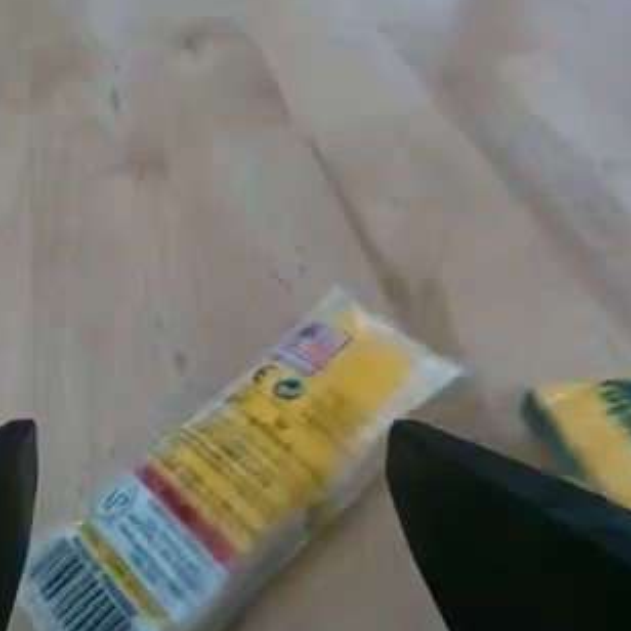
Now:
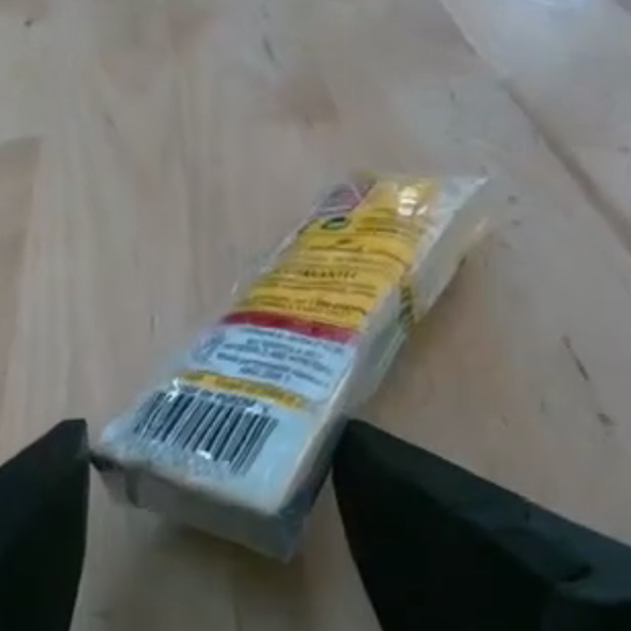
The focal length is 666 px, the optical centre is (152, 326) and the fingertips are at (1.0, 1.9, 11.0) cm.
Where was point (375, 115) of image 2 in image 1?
[199, 169]
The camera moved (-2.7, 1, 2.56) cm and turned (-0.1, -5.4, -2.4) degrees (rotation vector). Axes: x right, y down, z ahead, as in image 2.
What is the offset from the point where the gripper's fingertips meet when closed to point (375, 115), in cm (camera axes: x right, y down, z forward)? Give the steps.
In image 1: (199, 169)
Lens distortion: small
Without the rotation = (199, 169) rotated by (0.1, 5.4, 2.4) degrees = (269, 169)
Disparity in x = 269 − 375 = -106 px
Pixels from centre = 269 − 152 = 117 px
Depth = (focal length × move right − pixels from centre × move ahead) / disparity = (666 × (-2.7) − 117 × 2.56) / (-106) = (-1798.2 − 299.52) / (-106) = -2097.72 / (-106) = 19.8 cm
Right of the camera = (x − centre x) × depth / focal length = (375 − 152) × 19.8 / 666 = 6.6 cm
Down from the camera = (y − centre y) × depth / focal length = (115 − 326) × 19.8 / 666 = -6.3 cm
Offset = (right, down, depth) − fingertips = (6.6, -6.3, 19.8) − (1.0, 1.9, 11.0) = (5.6, -8.2, 8.8) cm
Between the fingers? no
